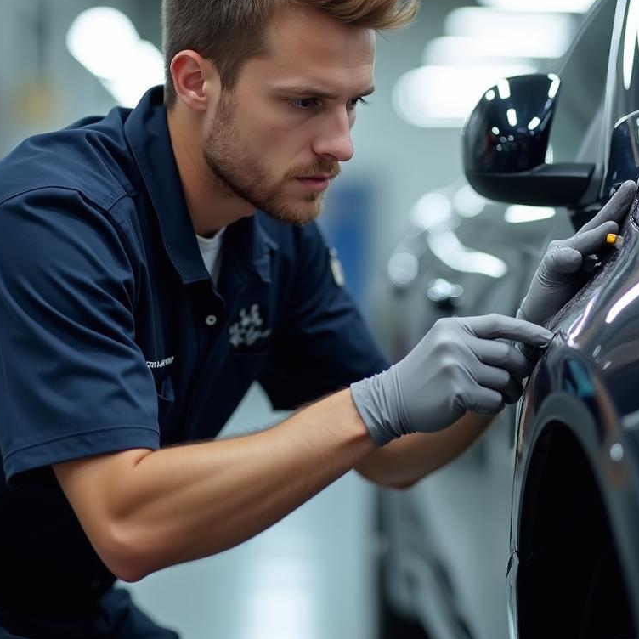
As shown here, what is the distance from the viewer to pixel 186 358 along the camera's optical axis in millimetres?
1646

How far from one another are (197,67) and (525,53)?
12.6 meters

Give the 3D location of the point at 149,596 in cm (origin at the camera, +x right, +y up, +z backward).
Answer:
(-49, -81, -344)

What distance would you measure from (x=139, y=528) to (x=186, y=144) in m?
0.62

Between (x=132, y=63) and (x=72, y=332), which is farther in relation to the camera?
(x=132, y=63)

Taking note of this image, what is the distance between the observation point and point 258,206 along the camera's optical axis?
5.25 ft

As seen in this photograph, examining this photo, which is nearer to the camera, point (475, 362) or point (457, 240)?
point (475, 362)

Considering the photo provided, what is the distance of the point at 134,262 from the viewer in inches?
59.3

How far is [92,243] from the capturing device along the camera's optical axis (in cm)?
138

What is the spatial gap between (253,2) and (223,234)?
1.28ft

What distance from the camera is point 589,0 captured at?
1109 centimetres

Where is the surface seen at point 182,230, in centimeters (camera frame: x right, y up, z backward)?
(-19, 12, -160)

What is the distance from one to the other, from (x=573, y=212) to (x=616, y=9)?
1.20 feet

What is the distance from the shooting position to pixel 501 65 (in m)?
14.2

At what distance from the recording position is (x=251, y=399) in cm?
872

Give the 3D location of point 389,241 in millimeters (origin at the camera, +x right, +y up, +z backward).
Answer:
(881, 977, -14672)

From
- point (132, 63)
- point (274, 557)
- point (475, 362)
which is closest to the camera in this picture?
point (475, 362)

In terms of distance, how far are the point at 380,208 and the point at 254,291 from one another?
43.2ft

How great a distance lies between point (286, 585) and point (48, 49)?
836 cm

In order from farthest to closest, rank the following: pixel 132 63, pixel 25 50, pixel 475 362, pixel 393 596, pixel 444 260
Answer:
pixel 132 63 → pixel 25 50 → pixel 393 596 → pixel 444 260 → pixel 475 362

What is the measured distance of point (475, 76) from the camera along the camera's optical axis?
1445 cm

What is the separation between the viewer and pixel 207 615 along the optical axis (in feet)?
10.8

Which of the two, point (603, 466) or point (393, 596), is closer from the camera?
point (603, 466)
